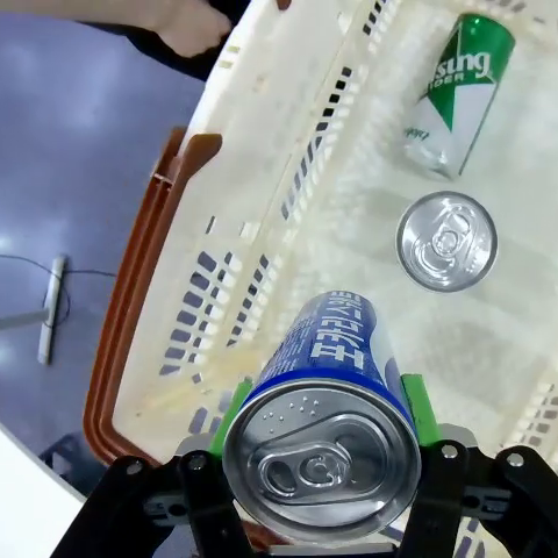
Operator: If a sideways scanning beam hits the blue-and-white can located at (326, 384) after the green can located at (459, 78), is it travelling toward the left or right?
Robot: left
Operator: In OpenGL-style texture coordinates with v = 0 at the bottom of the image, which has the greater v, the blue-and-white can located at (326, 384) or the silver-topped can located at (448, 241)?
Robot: the silver-topped can
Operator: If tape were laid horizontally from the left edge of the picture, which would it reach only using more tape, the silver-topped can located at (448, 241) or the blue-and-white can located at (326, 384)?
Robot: the silver-topped can
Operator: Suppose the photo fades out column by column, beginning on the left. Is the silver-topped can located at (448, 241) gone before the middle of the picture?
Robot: no
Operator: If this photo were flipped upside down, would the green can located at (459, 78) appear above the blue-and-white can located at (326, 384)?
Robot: no
